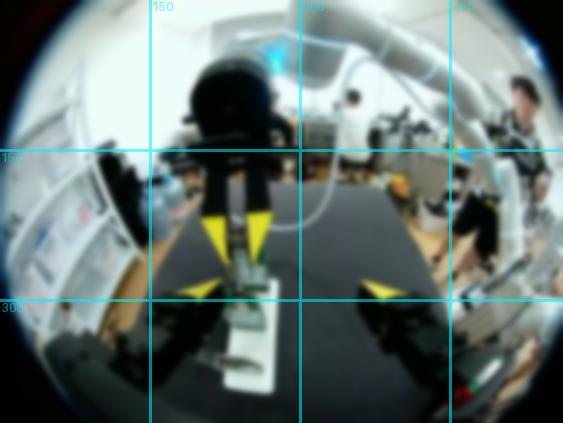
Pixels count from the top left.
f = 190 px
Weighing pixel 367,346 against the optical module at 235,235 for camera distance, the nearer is the optical module at 235,235.
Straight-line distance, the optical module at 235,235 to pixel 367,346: 298 mm.
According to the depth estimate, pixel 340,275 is 374 mm from the camera.
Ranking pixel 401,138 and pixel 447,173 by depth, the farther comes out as pixel 401,138.
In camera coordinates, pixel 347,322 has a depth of 287 mm.
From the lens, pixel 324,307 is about 316 mm away.
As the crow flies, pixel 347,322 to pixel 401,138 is 2344 mm.
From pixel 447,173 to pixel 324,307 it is 2005 mm.
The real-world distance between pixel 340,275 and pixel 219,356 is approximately 309 mm.
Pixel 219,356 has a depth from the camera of 116 mm.
